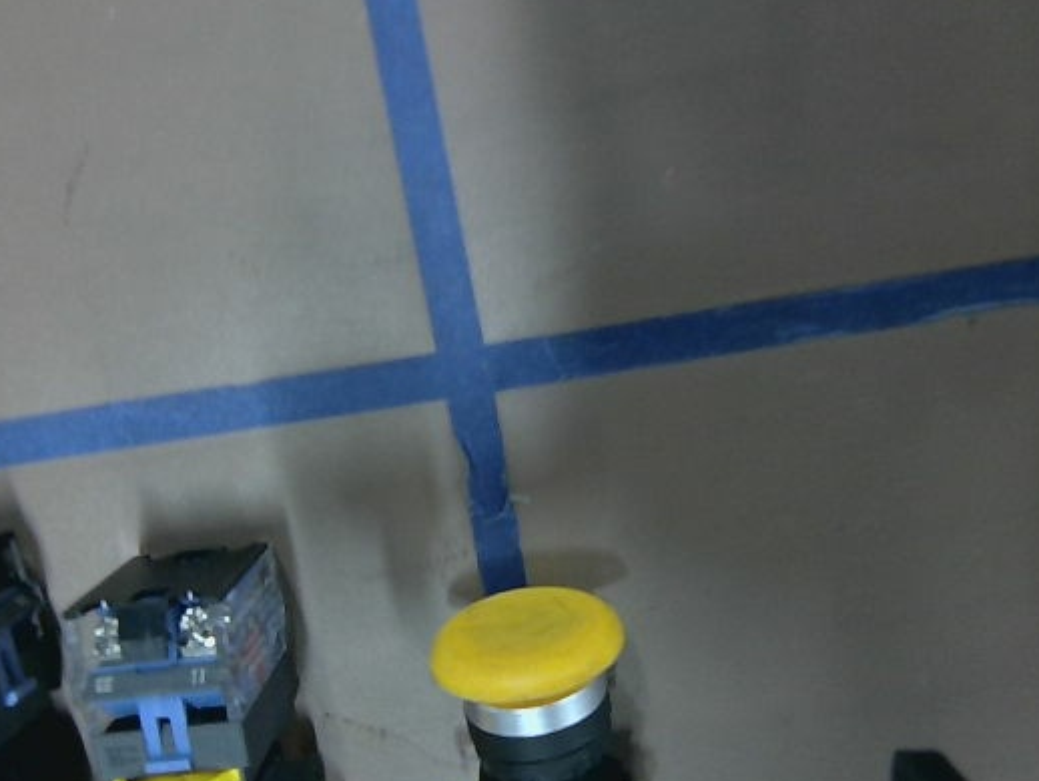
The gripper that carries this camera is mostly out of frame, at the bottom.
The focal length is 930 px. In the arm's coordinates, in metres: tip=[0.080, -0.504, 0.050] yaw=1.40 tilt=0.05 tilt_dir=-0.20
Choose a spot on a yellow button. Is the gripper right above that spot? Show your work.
Yellow button: at (524, 649)
Going straight down, the gripper lands at: (592, 728)
Gap right in the picture ≈ -0.013 m
Gap up in the picture ≈ 0.016 m
Picture right, in the arm's axes = (cos(yaw), sin(yaw)) = (cos(1.40), sin(1.40)) = (0.170, 0.985)
Picture up, in the arm's axes = (-sin(yaw), cos(yaw)) = (-0.985, 0.170)
Move = gap right * picture right + gap up * picture up = -0.013 * (0.170, 0.985) + 0.016 * (-0.985, 0.170) = (-0.018, -0.010) m
New position = tip + move = (0.080, -0.504) + (-0.018, -0.010) = (0.062, -0.514) m
Distance to move = sqrt((-0.018)^2 + (-0.010)^2) = 0.021 m
Lined up (within 0.02 m)? 0.021 >= 0.02, so no
